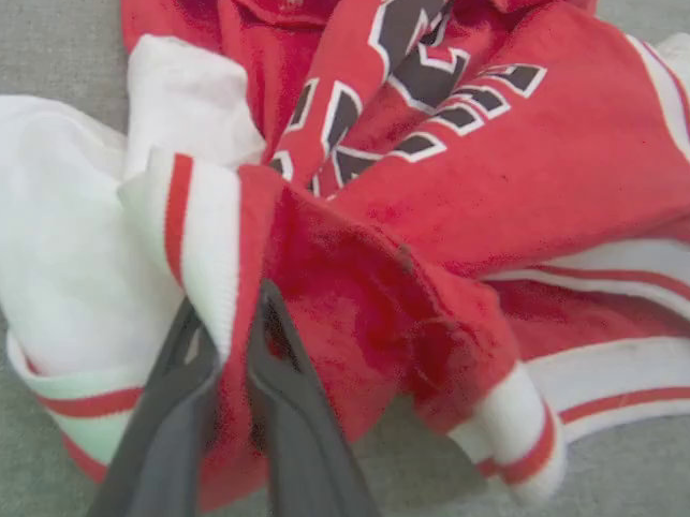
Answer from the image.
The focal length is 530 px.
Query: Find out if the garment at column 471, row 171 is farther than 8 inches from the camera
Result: no
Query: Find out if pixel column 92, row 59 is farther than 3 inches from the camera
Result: yes
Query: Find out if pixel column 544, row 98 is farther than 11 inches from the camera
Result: no
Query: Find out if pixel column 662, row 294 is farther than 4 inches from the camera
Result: yes
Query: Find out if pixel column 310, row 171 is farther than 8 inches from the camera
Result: no
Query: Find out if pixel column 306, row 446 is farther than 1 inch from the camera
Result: yes
